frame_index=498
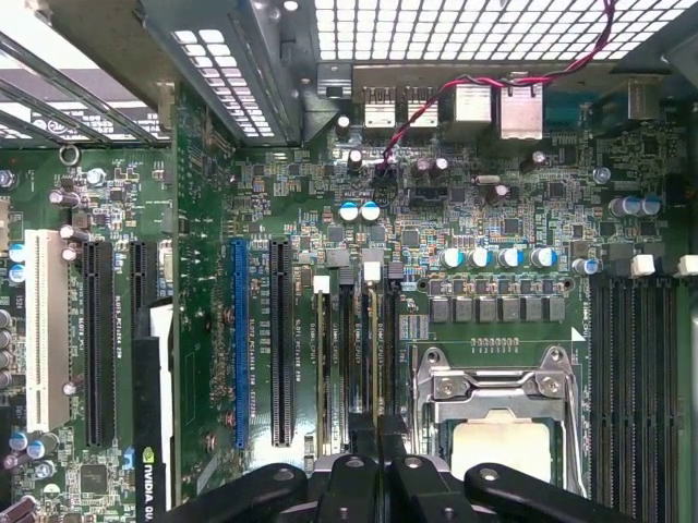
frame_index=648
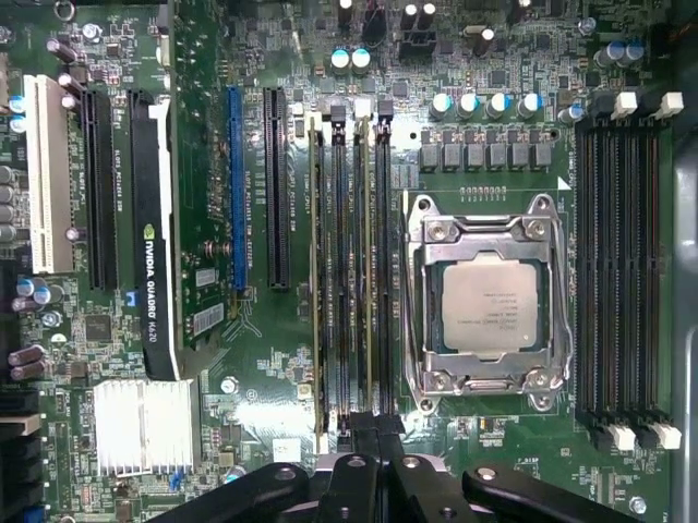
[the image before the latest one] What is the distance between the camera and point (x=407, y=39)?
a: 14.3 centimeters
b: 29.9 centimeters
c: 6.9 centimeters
a
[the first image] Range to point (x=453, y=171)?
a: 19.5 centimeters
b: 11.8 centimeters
a
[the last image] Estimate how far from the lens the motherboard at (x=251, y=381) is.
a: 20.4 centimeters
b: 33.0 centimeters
a
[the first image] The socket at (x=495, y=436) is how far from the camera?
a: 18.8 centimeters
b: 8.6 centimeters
a
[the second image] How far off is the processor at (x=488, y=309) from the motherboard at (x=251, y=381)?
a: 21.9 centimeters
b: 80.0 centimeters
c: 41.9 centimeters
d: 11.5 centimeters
d
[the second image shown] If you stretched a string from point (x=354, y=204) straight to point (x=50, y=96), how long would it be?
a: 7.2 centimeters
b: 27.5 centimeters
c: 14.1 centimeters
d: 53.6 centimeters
c
